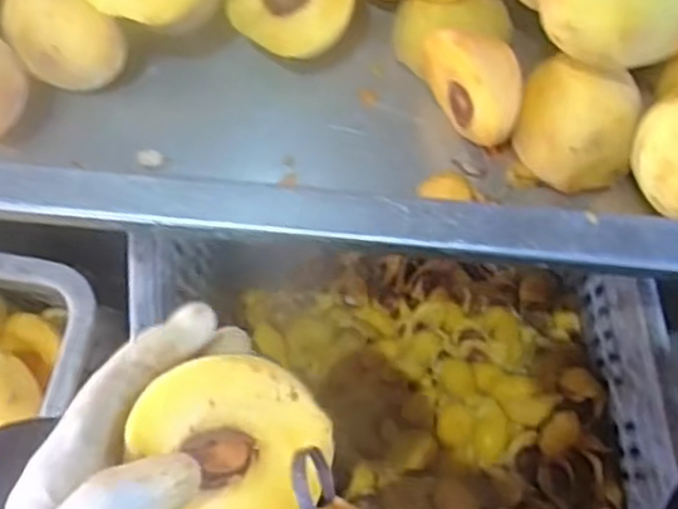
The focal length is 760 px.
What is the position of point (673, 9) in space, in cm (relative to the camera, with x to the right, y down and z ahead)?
(16.0, -11.7, 34.7)

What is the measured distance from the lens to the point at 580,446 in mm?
580

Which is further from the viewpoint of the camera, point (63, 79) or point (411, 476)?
point (411, 476)

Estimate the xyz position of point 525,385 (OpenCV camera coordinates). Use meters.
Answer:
(0.146, 0.102, 0.590)

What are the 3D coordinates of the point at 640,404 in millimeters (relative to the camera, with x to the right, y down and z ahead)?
(215, 107, 533)

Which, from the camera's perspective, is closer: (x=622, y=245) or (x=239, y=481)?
(x=239, y=481)

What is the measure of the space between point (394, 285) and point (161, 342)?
0.416 meters

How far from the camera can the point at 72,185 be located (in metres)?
0.385

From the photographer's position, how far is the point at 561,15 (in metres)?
0.360

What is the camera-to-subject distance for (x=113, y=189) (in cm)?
39.0

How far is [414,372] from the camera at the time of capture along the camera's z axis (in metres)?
0.618

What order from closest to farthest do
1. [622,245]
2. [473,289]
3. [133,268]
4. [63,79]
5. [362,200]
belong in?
[622,245] < [362,200] < [63,79] < [133,268] < [473,289]

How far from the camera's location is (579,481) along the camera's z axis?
59.6 centimetres

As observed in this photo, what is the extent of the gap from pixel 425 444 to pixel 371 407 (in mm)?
62

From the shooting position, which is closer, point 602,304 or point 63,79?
point 63,79

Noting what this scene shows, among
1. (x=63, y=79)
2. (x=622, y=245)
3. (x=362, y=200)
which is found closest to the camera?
(x=622, y=245)

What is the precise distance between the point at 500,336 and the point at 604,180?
24.6cm

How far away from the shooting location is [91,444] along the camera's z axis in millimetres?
301

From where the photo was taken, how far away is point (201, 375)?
30.5cm

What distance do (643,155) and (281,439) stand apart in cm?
22.8

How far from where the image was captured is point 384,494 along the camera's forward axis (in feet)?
1.968

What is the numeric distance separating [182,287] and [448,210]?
29.6 centimetres

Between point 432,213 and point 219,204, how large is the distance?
0.111m
